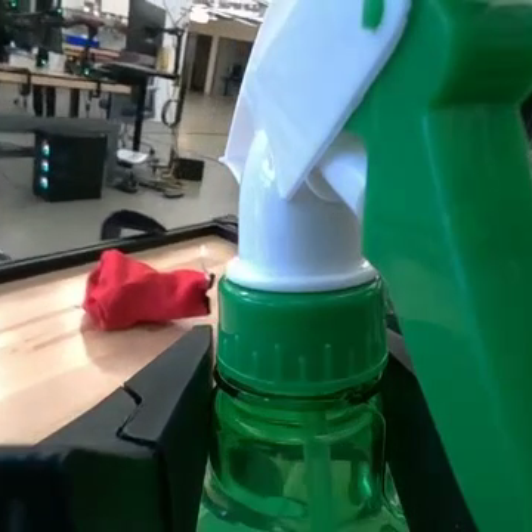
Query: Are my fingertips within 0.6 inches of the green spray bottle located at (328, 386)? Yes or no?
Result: No
